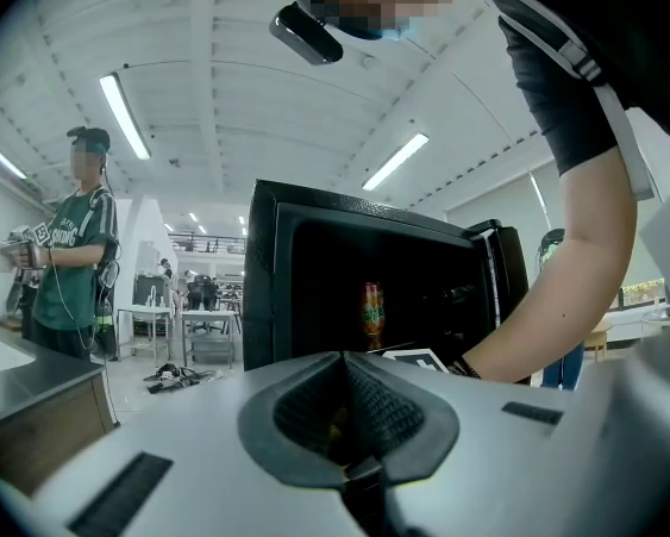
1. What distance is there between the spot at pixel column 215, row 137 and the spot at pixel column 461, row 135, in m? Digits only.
3.60
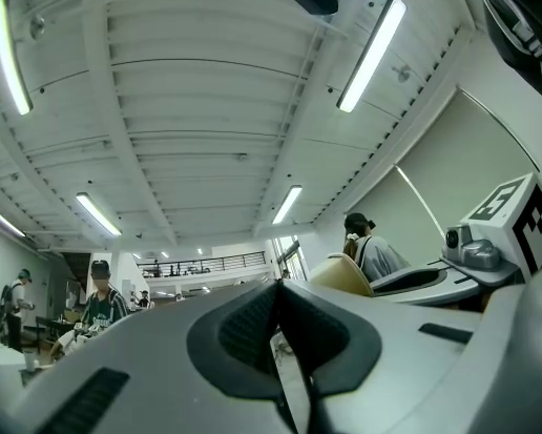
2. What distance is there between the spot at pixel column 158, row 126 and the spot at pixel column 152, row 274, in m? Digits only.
5.31
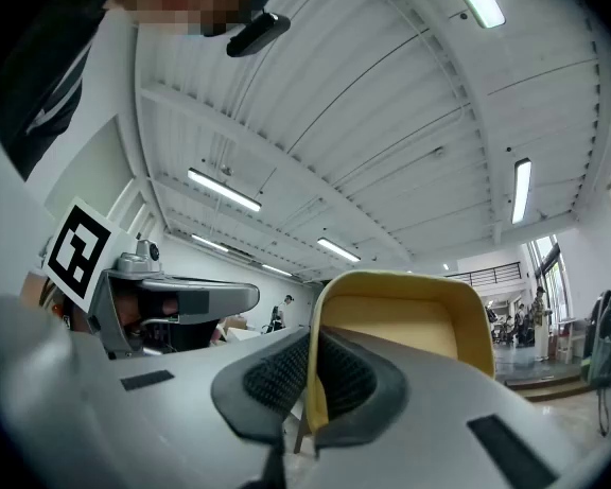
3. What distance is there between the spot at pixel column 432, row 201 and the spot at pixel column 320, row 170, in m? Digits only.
1.90
